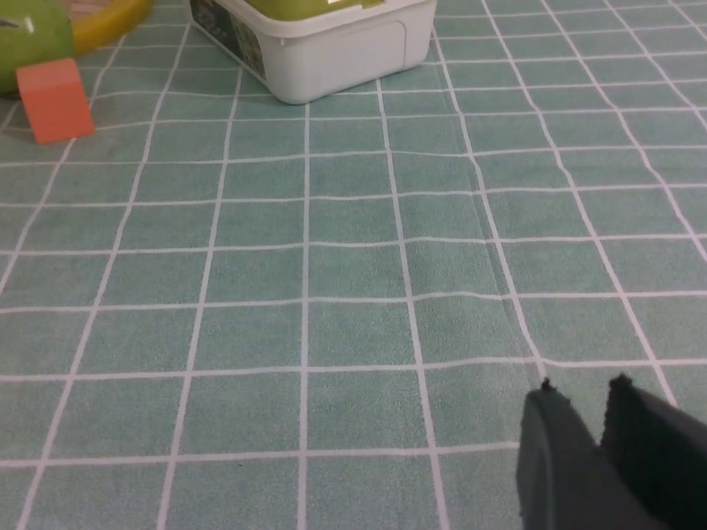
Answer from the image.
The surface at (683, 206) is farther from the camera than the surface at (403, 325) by 6.3 cm.
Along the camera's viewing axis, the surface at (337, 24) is 40.4 cm out.
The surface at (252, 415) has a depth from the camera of 25.9 cm.
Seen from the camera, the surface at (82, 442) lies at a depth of 25.0 cm.
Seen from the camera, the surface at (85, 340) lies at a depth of 28.8 cm.
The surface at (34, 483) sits 23.7 cm from the camera.
